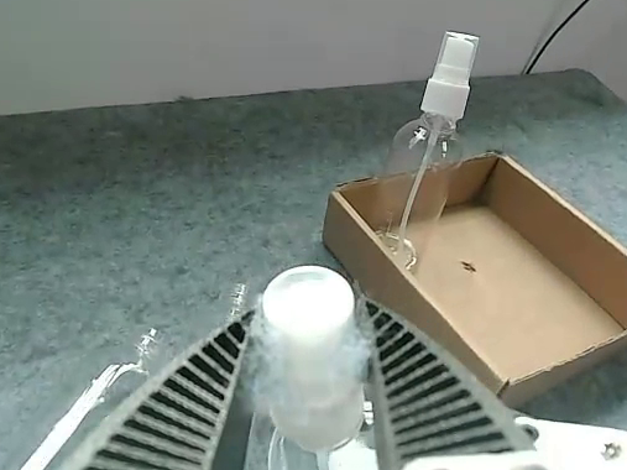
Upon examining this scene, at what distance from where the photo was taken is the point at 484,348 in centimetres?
31.3

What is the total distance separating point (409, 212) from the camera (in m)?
0.333

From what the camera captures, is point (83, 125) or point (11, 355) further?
point (83, 125)

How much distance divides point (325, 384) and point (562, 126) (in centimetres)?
50.1

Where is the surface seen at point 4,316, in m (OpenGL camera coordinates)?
(-0.154, -0.040, -0.278)

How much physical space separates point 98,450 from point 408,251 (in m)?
0.279

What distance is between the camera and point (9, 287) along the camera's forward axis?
0.954 ft

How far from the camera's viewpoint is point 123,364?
0.269 metres

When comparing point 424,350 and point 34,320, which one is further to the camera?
point 34,320

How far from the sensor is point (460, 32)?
1.901ft

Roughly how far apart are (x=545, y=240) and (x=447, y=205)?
0.231ft

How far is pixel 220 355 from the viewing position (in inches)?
4.42

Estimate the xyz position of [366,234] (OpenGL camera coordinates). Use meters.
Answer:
(0.030, 0.000, -0.312)

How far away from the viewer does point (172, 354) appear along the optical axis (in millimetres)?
278

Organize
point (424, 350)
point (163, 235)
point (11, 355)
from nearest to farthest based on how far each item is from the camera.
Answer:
point (424, 350) < point (11, 355) < point (163, 235)

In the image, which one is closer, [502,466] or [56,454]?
[502,466]

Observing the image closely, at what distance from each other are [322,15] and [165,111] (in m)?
0.164

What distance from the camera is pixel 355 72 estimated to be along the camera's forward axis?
0.546 m

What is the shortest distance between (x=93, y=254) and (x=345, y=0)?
31.6 cm

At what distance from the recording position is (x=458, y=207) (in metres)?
0.410

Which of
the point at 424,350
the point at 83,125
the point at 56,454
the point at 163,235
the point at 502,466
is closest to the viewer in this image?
the point at 502,466

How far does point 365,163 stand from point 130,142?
0.175 meters

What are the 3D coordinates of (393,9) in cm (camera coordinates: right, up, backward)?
(7.5, 21.0, -52.2)
